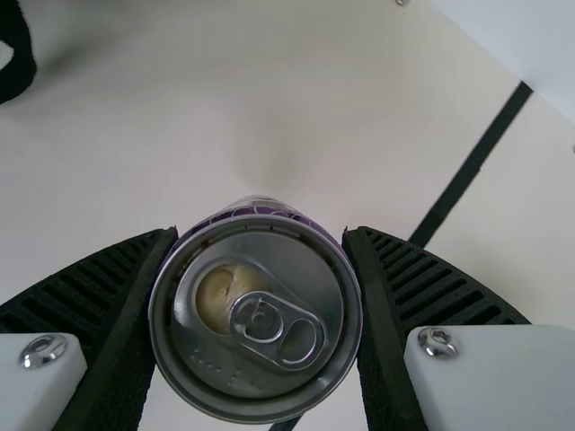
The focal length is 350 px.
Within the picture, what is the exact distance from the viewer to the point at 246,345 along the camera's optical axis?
0.089 m

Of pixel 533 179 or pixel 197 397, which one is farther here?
pixel 533 179

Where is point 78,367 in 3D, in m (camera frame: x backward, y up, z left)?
(-0.064, -0.028, 0.038)

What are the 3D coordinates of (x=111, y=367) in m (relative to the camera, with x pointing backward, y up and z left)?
(-0.067, -0.029, 0.034)

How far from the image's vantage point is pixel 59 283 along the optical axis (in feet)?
0.271

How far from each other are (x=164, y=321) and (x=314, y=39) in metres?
0.349

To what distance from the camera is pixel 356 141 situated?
14.08 inches

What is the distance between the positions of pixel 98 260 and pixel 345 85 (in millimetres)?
325

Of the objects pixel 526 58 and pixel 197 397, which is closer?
pixel 197 397

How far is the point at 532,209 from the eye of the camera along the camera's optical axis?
373mm

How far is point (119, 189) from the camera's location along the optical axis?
0.327 m

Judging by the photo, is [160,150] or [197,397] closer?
[197,397]

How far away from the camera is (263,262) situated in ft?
0.304

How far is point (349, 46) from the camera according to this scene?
36.7cm

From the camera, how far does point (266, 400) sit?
0.303 ft

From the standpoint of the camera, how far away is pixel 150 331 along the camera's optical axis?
88 millimetres

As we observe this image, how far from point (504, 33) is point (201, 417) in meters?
0.477

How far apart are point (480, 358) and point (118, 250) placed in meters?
0.091

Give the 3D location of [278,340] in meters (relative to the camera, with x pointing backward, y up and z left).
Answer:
(-0.089, -0.032, 0.003)

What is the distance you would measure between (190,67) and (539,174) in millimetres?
384

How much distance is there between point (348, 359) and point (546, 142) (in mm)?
412
